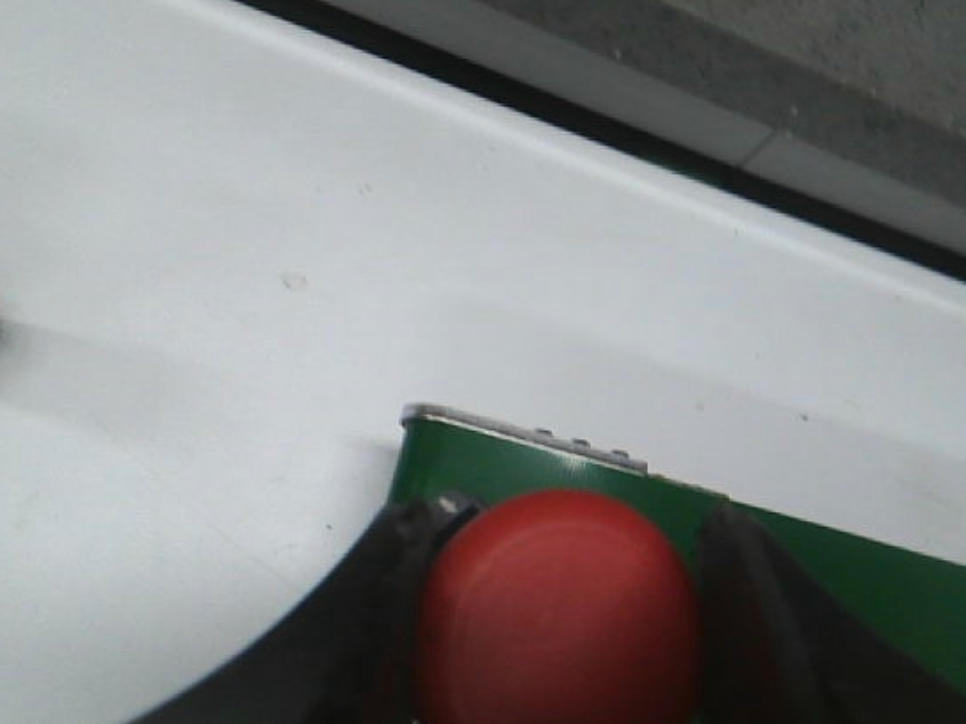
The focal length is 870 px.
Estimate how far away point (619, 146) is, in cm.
41.7
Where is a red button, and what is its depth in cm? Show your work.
Location: (559, 635)
Opposite edges: (418, 654), (698, 654)
Apparent span = 698 - 418 = 280 px
Real span ≈ 3.5 cm
Distance from the camera = focal length * real span / apparent span = 870 * 3.5 / 280 = 10.9 cm
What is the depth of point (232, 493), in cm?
30.6
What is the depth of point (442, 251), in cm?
36.3
